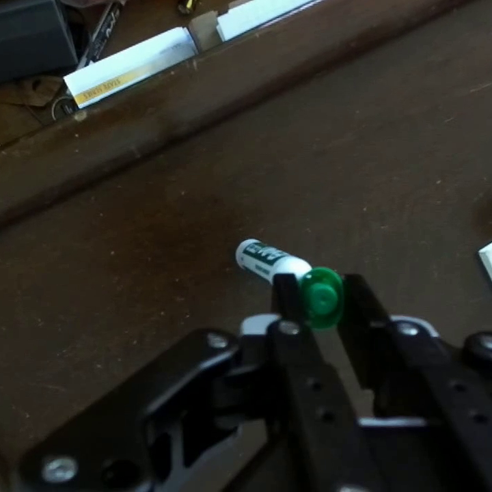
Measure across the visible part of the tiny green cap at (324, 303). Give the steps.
Real size ≈ 2.0 cm
Edges: (318, 267), (329, 327)
Size in pixels = √((329 - 318)² + (327 - 267)²) = 61 px
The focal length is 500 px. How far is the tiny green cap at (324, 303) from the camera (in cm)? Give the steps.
Distance from the camera = focal length × real size / size in pixels = 500 × 2.0 / 61 = 16.4 cm
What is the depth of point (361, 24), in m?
0.277
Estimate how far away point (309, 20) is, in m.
0.262
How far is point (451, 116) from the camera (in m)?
0.301
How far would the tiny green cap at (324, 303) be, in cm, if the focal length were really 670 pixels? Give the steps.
Distance from the camera = focal length × real size / size in pixels = 670 × 2.0 / 61 = 22.0 cm
